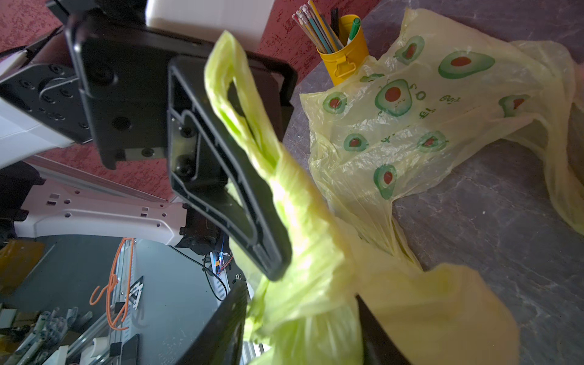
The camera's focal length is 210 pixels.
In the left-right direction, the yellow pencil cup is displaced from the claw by 10 cm right.
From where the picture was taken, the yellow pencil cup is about 40 cm away.
